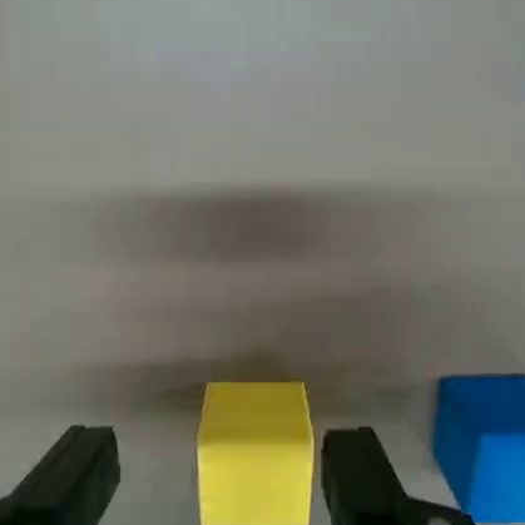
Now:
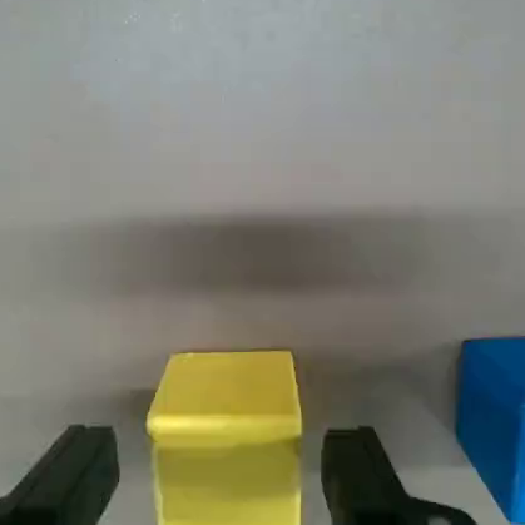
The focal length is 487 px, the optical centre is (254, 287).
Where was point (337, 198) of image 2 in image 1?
[347, 265]
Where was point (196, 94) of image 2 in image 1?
[239, 181]
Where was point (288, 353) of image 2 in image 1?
[301, 384]
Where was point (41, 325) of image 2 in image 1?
[101, 354]
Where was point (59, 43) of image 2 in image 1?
[132, 138]
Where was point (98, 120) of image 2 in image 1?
[159, 198]
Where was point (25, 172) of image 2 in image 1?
[97, 235]
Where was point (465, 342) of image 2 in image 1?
[441, 379]
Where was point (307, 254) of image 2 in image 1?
[321, 307]
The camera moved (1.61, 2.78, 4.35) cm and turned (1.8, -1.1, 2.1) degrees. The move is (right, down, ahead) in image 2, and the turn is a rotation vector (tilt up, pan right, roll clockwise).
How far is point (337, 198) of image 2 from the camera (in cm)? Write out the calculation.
Same point in image 1: (347, 265)
Lens distortion: small
With the camera's turn undone = (347, 265) rotated by (-1.8, 1.1, -2.1) degrees = (356, 277)
Parallax in y = 277 - 198 = 79 px
Pixels from centre = 277 - 287 = -10 px
Depth = (focal length * move down - pixels from centre * move ahead) / parallax = (487 * 2.78 - (-10) * 4.35) / 79 = (1353.86 - (-43.5)) / 79 = 1397.36 / 79 = 17.7 cm
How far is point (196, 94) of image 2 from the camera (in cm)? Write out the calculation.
Same point in image 1: (239, 181)
Lens distortion: small
With the camera's turn undone = (239, 181) rotated by (-1.8, 1.1, -2.1) degrees = (245, 197)
Parallax in y = 197 - 94 = 103 px
Pixels from centre = 197 - 287 = -90 px
Depth = (focal length * move down - pixels from centre * move ahead) / parallax = (487 * 2.78 - (-90) * 4.35) / 103 = (1353.86 - (-391.5)) / 103 = 1745.36 / 103 = 16.9 cm
